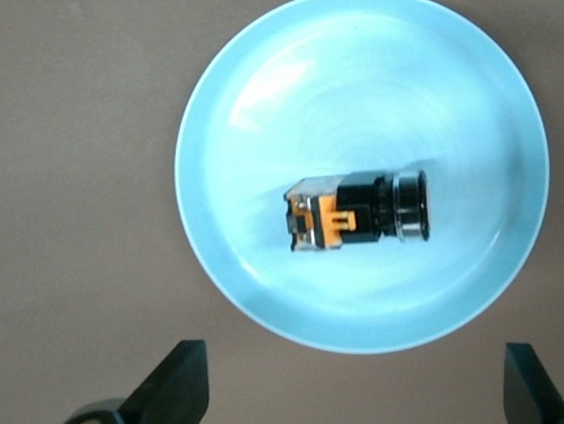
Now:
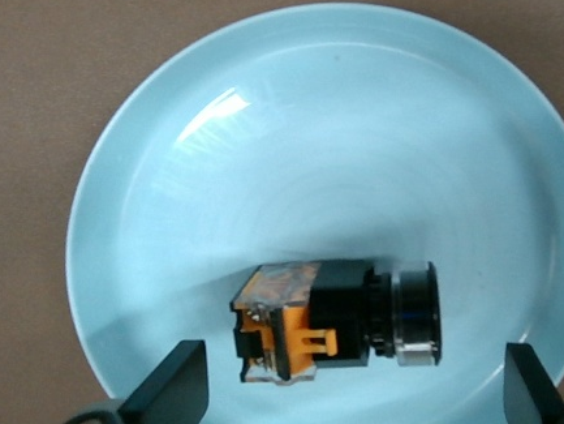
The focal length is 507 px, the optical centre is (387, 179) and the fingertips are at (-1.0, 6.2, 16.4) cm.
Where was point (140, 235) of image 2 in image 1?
[221, 156]
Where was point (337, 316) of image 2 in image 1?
[356, 205]
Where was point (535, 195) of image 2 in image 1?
[505, 130]
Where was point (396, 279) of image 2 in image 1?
[396, 181]
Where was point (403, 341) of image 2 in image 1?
[401, 223]
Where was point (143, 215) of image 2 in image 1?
[224, 143]
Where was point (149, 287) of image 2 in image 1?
[228, 191]
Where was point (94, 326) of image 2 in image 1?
[193, 213]
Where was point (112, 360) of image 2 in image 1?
[204, 236]
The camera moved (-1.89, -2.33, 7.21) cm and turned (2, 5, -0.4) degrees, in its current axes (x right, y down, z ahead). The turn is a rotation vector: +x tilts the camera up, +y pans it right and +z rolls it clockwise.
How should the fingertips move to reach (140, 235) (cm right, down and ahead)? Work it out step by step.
In image 1: (221, 156)
Lens distortion: small
With the camera's turn undone = (221, 156) rotated by (-2, -5, 0.4) degrees = (171, 172)
Shift in y = 172 - 235 = -63 px
Pixels from centre = 172 - 179 = -7 px
Depth = (focal length * move down - pixels from centre * move ahead) / shift = (507 * (-2.33) - (-7) * 7.21) / (-63) = (-1181.31 - (-50.47)) / (-63) = -1130.84 / (-63) = 17.9 cm
Right of the camera = (x - centre x) * depth / focal length = (140 - 387) * 17.9 / 507 = -8.7 cm
Down from the camera = (y - centre y) * depth / focal length = (235 - 179) * 17.9 / 507 = 2.0 cm
From the fingertips = (right, down, depth) - fingertips = (-8.7, 2.0, 17.9) - (-1.0, 6.2, 16.4) = (-7.7, -4.2, 1.5) cm
If I closed now, would that point be between the fingertips? no
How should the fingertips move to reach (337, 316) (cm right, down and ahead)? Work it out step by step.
In image 1: (356, 205)
Lens distortion: small
With the camera's turn undone = (356, 205) rotated by (-2, -5, 0.4) degrees = (311, 223)
Shift in y = 223 - 316 = -93 px
Pixels from centre = 223 - 179 = 44 px
Depth = (focal length * move down - pixels from centre * move ahead) / shift = (507 * (-2.33) - 44 * 7.21) / (-93) = (-1181.31 - 317.24) / (-93) = -1498.55 / (-93) = 16.1 cm
Right of the camera = (x - centre x) * depth / focal length = (337 - 387) * 16.1 / 507 = -1.6 cm
Down from the camera = (y - centre y) * depth / focal length = (316 - 179) * 16.1 / 507 = 4.4 cm
From the fingertips = (right, down, depth) - fingertips = (-1.6, 4.4, 16.1) - (-1.0, 6.2, 16.4) = (-0.6, -1.8, -0.3) cm
If I closed now, would that point be between the fingertips? no
